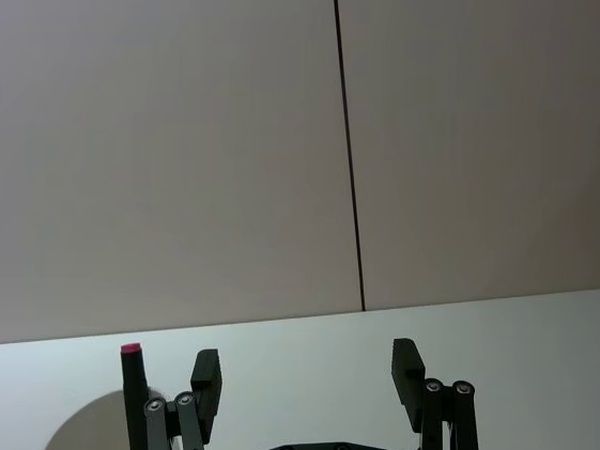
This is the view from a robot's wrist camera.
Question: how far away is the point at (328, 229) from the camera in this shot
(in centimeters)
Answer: about 52.5 centimeters

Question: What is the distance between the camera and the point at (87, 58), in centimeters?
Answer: about 45.6 centimeters

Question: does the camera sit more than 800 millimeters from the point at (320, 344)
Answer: no

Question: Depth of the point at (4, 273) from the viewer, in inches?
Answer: about 22.5 inches

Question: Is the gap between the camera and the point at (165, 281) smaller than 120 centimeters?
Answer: yes

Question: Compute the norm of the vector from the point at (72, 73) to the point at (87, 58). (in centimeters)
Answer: about 2.5 centimeters

